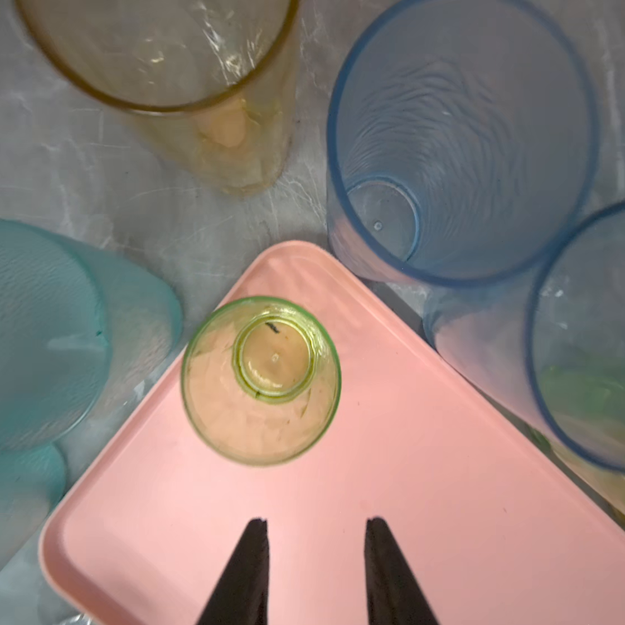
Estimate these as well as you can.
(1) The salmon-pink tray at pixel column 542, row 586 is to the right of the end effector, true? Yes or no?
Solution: Yes
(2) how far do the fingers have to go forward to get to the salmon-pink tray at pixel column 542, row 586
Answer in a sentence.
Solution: The salmon-pink tray at pixel column 542, row 586 is 4.0 inches ahead.
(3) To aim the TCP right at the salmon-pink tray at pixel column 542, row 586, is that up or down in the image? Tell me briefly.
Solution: Down, toward the salmon-pink tray at pixel column 542, row 586.
